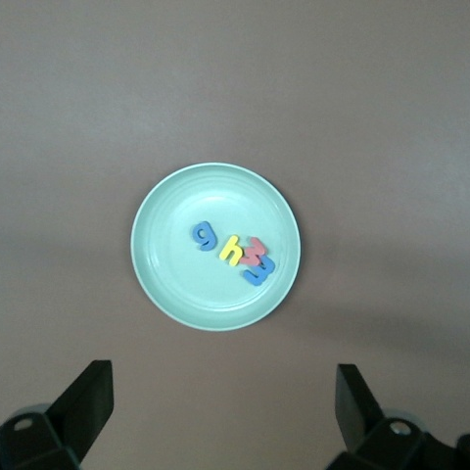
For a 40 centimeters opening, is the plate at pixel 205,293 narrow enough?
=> yes
